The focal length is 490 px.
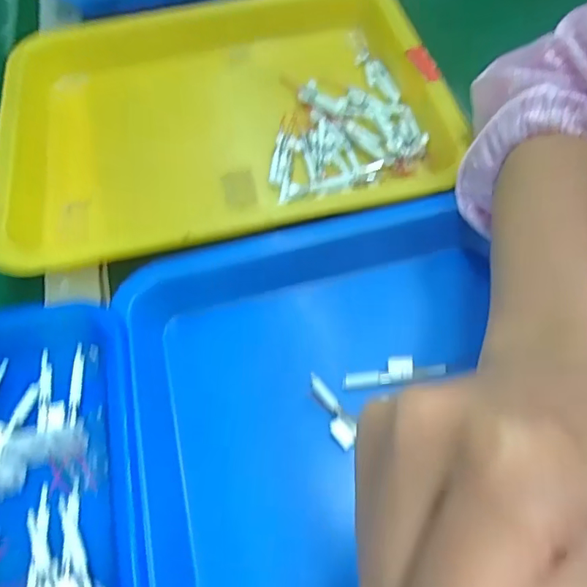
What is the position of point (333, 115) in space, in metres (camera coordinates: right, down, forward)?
(0.033, -0.142, 0.403)

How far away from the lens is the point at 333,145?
0.385 metres

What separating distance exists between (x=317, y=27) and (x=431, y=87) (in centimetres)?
15.3

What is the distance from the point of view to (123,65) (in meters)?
0.451

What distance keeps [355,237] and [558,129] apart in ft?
0.399

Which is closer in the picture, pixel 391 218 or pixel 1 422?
pixel 1 422

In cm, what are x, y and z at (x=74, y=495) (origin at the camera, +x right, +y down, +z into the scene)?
(-10.8, 10.0, 24.1)

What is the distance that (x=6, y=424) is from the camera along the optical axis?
25.7 centimetres

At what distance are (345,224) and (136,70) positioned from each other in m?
0.265

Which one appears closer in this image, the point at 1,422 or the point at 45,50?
the point at 1,422

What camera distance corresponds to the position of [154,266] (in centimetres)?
29.8

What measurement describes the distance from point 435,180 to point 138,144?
24.2 cm

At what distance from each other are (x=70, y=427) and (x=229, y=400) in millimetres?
88

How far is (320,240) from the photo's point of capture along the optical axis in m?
0.308

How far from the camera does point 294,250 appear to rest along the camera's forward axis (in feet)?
1.006

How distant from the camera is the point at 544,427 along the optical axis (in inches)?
3.74

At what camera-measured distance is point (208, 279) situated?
30.6 centimetres

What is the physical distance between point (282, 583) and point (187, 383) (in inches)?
4.87

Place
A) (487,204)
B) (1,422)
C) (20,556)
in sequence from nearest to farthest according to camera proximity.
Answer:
(20,556) < (1,422) < (487,204)

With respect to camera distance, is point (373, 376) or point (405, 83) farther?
point (405, 83)

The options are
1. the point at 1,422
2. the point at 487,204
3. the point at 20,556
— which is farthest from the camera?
the point at 487,204

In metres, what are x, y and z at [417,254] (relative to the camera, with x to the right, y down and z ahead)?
(0.083, -0.025, 0.325)

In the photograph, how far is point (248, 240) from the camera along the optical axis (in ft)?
1.019
